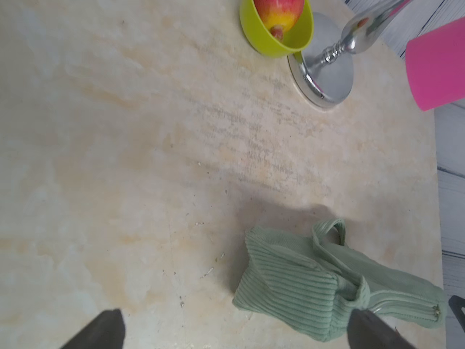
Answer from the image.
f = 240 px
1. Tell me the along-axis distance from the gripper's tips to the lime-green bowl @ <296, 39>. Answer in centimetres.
33.8 cm
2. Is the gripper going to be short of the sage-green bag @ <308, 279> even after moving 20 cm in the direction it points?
nope
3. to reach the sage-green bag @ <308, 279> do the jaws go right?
yep
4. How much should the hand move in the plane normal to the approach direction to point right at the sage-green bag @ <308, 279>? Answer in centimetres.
right 6.9 cm and down 7.7 cm
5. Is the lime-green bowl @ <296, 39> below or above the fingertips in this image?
above
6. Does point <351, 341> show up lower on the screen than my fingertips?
yep
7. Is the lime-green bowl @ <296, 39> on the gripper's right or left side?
right
